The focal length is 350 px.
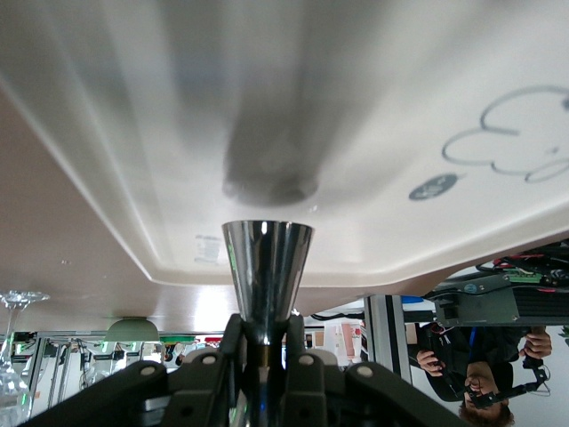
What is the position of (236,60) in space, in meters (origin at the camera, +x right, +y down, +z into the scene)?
(-0.012, -0.038, 0.084)

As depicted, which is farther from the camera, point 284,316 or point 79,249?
point 79,249

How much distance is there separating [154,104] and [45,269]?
0.943 feet

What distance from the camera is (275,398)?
0.437 ft

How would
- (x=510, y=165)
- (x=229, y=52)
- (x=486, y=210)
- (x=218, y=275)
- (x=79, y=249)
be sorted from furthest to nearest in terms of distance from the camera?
(x=218, y=275) > (x=79, y=249) > (x=486, y=210) > (x=510, y=165) > (x=229, y=52)

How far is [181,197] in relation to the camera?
16.0 centimetres

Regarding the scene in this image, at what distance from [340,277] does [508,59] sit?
274 millimetres

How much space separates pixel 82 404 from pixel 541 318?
0.444m

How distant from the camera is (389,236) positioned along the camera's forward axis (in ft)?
0.746

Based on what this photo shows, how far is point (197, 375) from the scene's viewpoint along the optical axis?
0.108m

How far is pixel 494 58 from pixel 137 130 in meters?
0.103

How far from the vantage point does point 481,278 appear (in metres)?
0.394

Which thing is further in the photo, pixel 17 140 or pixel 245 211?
pixel 245 211

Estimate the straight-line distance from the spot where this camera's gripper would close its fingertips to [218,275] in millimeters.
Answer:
173

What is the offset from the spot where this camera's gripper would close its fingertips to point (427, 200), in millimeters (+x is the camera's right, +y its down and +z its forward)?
(80, -71, 6)

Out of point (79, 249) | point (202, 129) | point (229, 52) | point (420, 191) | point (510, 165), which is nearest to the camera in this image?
point (229, 52)

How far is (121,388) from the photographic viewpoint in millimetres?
101

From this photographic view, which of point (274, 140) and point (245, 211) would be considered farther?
point (245, 211)

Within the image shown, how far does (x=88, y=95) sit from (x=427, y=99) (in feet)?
0.312

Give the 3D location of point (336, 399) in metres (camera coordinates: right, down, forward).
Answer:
(0.015, 0.057, 0.107)

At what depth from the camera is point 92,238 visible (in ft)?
0.722

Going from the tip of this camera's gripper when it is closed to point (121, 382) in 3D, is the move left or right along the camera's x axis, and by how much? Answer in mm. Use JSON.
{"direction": "left", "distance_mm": 40}

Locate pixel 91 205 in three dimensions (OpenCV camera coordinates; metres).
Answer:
(-0.085, -0.005, 0.149)

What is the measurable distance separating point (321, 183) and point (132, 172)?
0.077 m

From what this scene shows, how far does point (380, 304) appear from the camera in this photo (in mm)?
439

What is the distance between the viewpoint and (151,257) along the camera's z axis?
0.255 meters

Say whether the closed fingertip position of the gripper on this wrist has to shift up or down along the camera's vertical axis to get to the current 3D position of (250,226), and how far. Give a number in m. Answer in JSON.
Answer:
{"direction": "up", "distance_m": 0.059}
